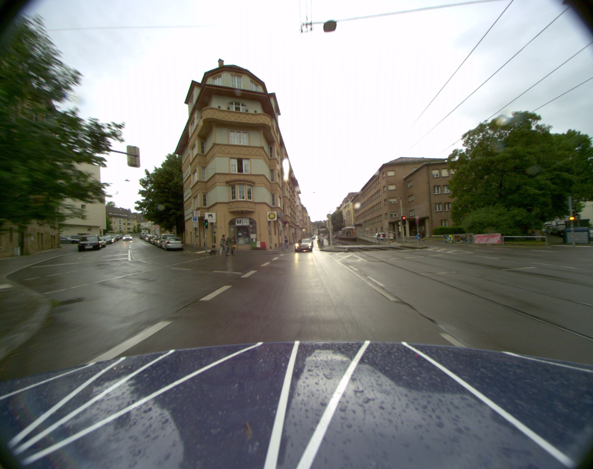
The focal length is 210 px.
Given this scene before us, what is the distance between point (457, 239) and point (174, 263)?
26796mm

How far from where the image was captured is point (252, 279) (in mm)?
8381

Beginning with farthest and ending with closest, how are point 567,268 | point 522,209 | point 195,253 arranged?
point 522,209, point 195,253, point 567,268

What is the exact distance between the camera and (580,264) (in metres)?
8.10

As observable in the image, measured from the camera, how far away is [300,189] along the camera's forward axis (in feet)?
241

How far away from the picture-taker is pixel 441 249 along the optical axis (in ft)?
53.3

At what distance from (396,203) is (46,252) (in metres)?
57.9

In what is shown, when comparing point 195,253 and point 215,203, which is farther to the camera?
point 215,203

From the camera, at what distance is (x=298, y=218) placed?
62.6 m

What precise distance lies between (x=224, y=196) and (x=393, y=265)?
1833 centimetres

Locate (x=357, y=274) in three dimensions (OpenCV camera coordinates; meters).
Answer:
(2.49, 1.55, 8.72)

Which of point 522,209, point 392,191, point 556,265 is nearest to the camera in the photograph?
point 556,265

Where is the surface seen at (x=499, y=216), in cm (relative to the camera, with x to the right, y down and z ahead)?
(2156, -220, 2228)

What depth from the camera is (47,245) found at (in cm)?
2423

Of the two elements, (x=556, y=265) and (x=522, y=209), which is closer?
(x=556, y=265)

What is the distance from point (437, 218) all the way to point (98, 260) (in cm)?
4873

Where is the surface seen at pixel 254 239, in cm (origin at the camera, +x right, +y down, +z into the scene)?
(-482, 33, 2338)

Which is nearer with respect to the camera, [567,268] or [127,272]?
[567,268]

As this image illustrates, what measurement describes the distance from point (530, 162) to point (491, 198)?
459cm

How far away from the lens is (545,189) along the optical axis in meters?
21.8

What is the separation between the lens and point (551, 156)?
24.4 metres

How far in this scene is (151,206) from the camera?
3599cm

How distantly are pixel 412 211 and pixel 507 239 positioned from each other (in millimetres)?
26879
